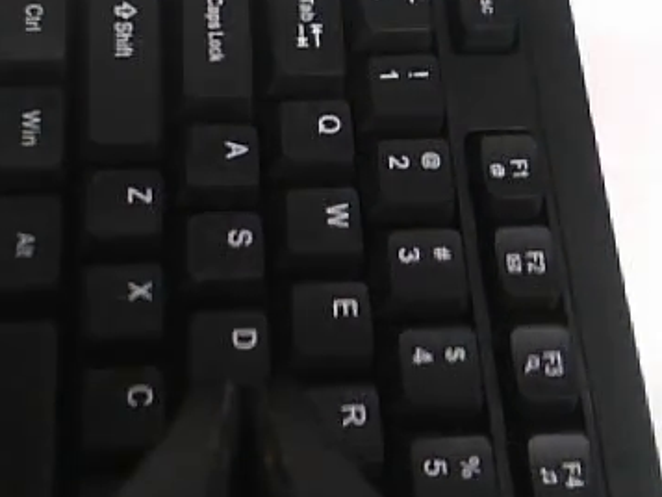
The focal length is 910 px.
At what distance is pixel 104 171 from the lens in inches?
6.80

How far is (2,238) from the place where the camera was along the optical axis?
0.545 ft

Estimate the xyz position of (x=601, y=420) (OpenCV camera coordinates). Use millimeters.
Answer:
(48, 31, 172)

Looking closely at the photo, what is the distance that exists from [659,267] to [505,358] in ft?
0.183

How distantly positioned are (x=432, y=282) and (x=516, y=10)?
0.066 meters

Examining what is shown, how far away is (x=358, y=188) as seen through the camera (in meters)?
0.181

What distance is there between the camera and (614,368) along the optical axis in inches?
6.92

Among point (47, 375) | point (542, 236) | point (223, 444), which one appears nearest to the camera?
point (223, 444)

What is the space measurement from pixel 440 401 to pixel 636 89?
0.099m

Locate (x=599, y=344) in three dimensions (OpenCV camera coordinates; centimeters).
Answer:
(4.9, 1.8, 17.7)

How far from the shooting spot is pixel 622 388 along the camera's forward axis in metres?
0.175

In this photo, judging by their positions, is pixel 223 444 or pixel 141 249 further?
pixel 141 249

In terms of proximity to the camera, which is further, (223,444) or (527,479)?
(527,479)

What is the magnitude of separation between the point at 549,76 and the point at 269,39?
58 mm

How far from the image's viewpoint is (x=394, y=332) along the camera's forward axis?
0.170m

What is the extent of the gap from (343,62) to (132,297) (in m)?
0.065

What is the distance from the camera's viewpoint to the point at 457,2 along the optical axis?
0.195 m

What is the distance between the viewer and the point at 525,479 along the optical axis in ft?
0.538

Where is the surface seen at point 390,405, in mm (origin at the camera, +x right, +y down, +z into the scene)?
(10, 28, 167)

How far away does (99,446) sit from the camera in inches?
6.12

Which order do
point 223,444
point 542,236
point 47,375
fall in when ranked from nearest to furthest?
point 223,444 < point 47,375 < point 542,236

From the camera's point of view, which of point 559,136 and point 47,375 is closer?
point 47,375

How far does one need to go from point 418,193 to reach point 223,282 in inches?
1.64
